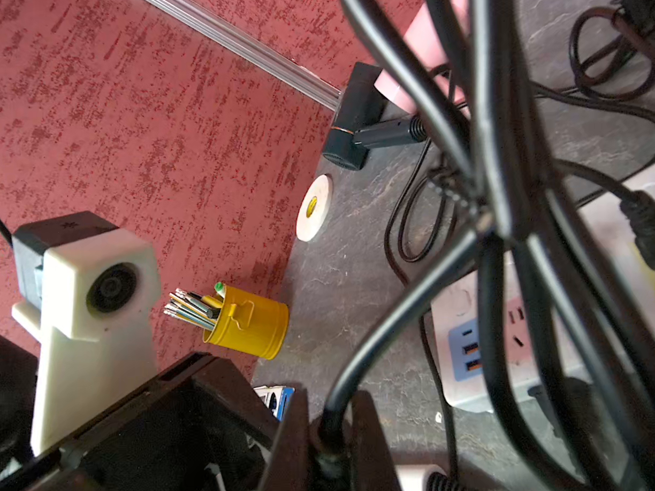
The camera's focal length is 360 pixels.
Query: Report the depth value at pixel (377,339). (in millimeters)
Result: I'd estimate 78 millimeters.
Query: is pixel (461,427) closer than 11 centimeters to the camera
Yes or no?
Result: No.
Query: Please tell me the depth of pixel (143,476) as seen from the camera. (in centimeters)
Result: About 15.8 centimeters.
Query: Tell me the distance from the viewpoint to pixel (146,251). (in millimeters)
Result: It's roughly 149 millimeters from the lens.
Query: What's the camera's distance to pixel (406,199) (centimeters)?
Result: Somewhere near 42.6 centimeters.
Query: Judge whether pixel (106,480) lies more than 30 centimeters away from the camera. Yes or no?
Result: No.
